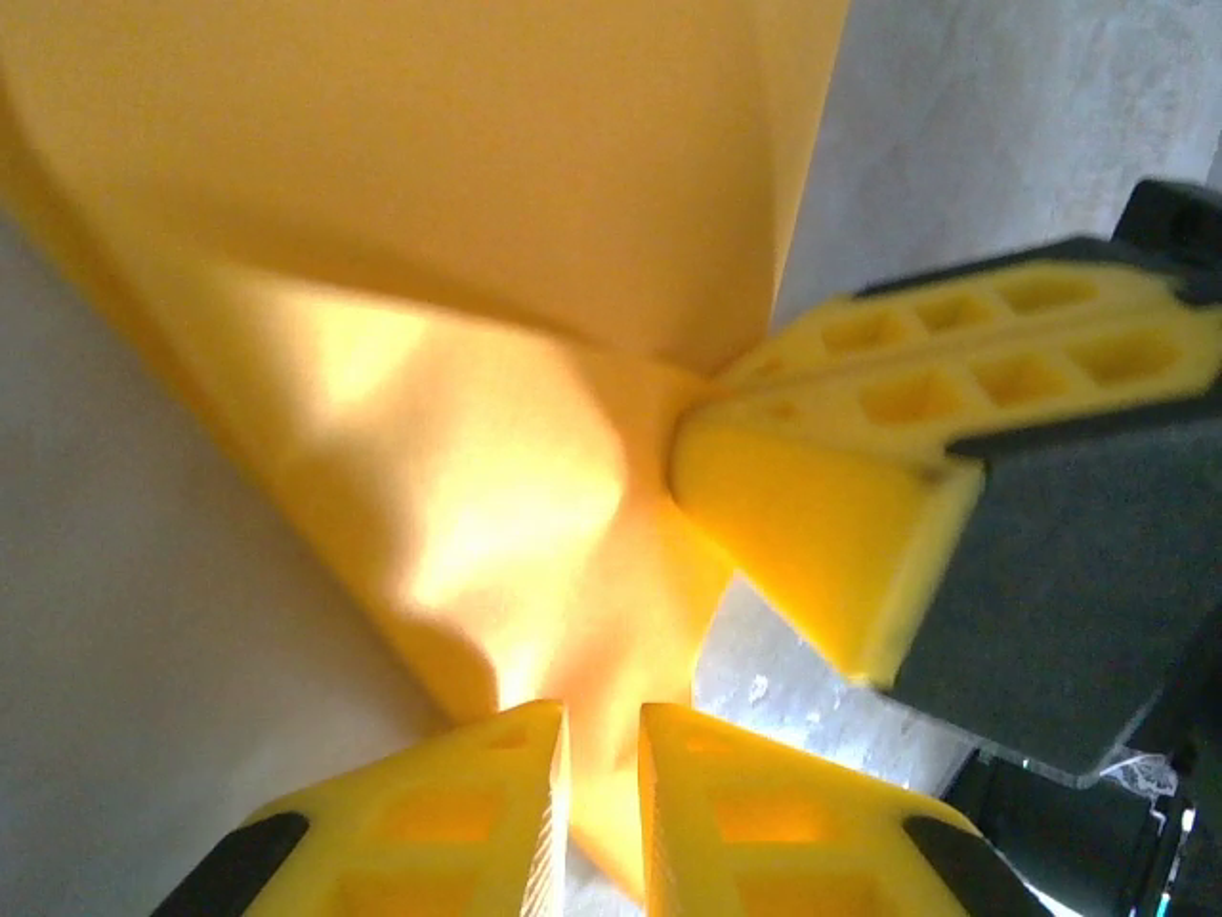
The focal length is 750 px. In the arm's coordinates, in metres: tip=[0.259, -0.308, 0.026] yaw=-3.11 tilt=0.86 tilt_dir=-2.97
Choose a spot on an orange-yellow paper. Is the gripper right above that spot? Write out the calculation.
Orange-yellow paper: at (440, 249)
Spot straight below the gripper: (547, 705)
Error right in the image ≈ -0.013 m
Error up in the image ≈ 0.059 m
Image right, in the arm's axes = (cos(yaw), sin(yaw)) = (cos(-3.11), sin(-3.11)) = (-1.000, -0.032)
Image up, in the arm's axes = (-sin(yaw), cos(yaw)) = (0.032, -1.000)
Move = error right * image right + error up * image up = -0.013 * (-1.000, -0.032) + 0.059 * (0.032, -1.000) = (0.015, -0.059) m
Target = tip + move = (0.259, -0.308) + (0.015, -0.059) = (0.274, -0.367) m
Distance to move = sqrt(0.015^2 + (-0.059)^2) = 0.061 m
Lined up (within 0.02 m)? 0.061 >= 0.02, so no
